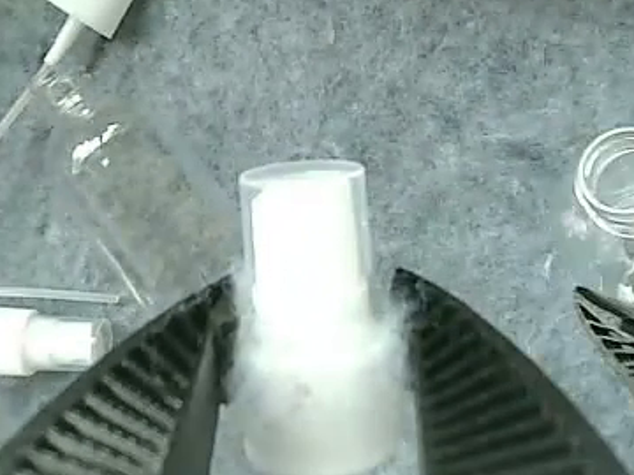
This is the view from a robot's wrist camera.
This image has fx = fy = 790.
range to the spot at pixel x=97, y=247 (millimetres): 266
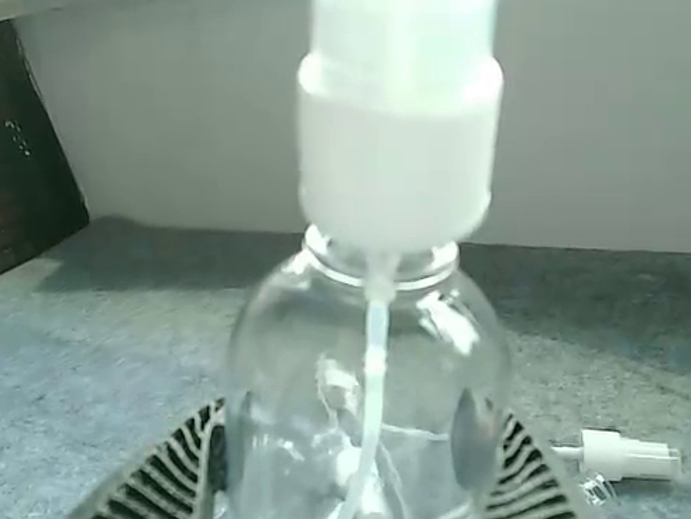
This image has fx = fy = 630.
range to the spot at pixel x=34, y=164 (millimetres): 715
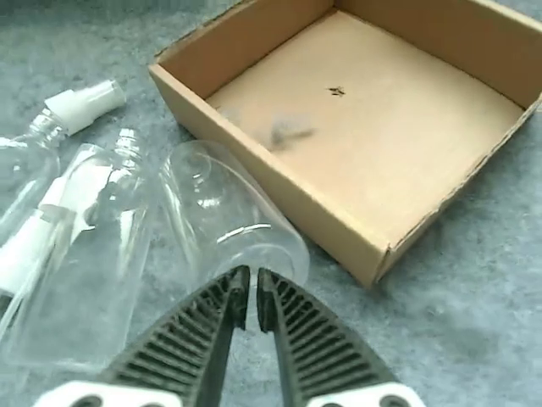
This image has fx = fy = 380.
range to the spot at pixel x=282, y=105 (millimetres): 231
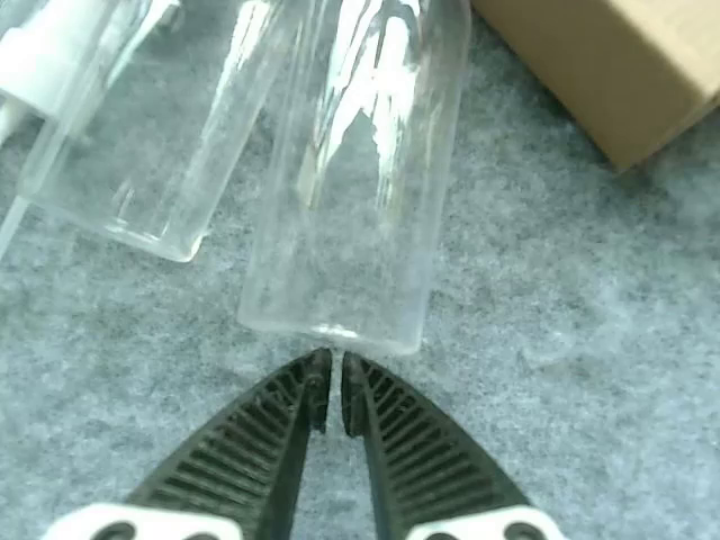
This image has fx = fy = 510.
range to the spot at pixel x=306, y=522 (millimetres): 131
